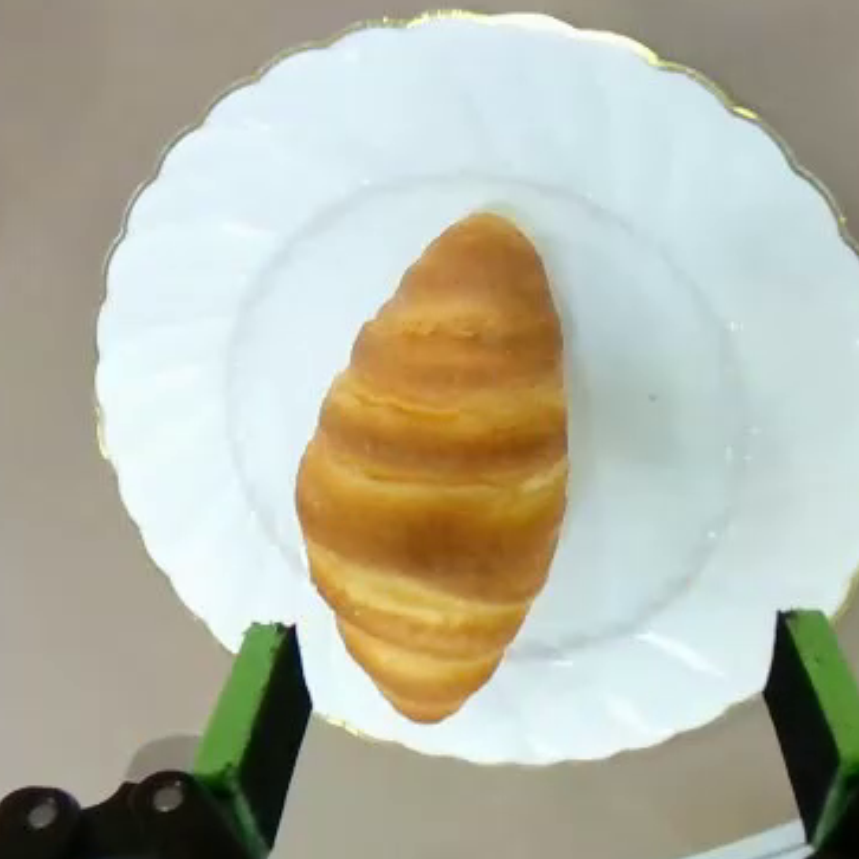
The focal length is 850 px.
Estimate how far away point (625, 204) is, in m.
0.19
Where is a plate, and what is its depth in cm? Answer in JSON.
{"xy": [734, 415], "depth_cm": 21.1}
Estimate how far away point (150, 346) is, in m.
0.23
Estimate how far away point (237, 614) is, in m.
0.26
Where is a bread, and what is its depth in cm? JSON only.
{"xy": [438, 457], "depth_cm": 19.2}
